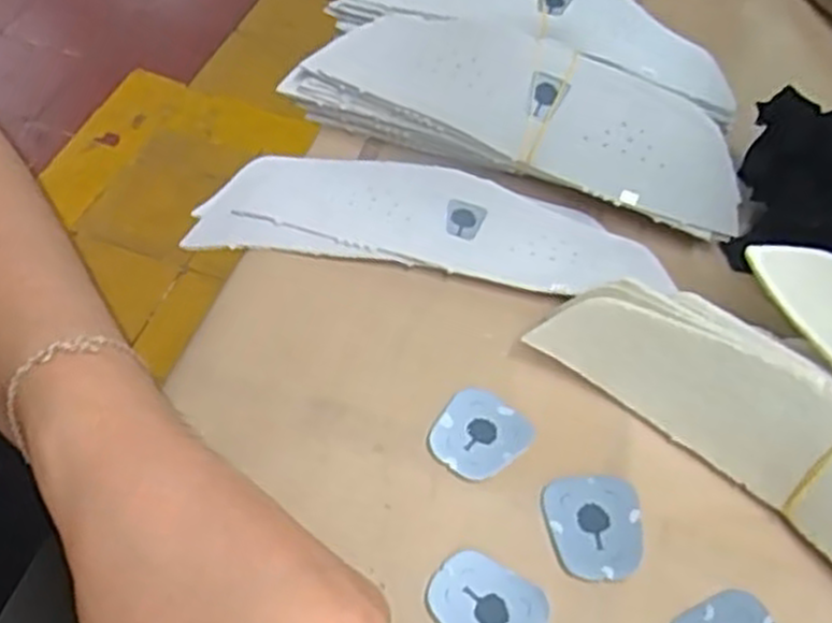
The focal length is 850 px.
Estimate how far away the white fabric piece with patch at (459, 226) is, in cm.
38.8
